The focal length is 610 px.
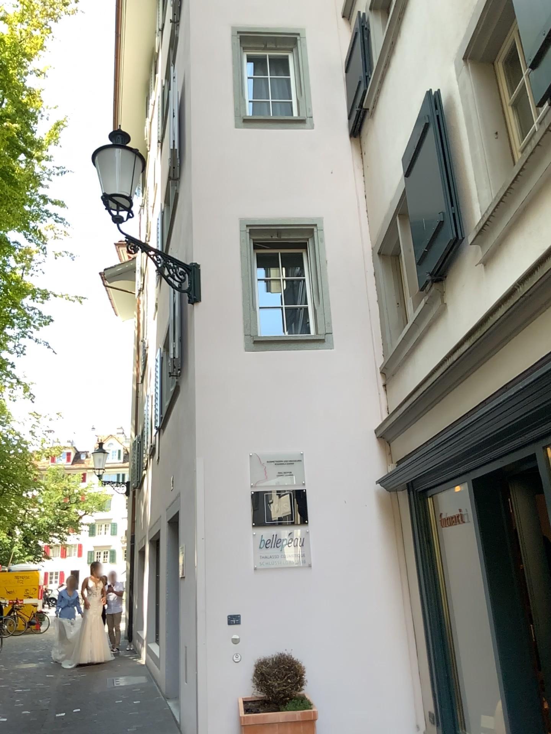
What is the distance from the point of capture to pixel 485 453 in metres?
3.57

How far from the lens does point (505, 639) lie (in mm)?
3779

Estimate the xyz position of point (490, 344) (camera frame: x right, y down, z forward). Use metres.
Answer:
(1.20, -0.12, 3.44)

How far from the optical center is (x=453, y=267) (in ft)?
13.2

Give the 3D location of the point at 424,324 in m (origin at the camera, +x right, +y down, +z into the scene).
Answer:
(1.10, -0.31, 4.55)

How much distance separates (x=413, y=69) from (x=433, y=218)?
139 centimetres

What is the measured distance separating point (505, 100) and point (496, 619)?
3.13 metres

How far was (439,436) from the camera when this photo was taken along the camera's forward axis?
381cm

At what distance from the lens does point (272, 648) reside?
493cm

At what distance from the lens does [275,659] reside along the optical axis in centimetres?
461

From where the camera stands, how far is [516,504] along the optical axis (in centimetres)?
395

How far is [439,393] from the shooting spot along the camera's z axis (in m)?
4.18

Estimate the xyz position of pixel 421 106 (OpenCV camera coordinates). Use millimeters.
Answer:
(995, -1775, 4195)

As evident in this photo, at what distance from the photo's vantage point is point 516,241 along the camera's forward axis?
9.99 feet
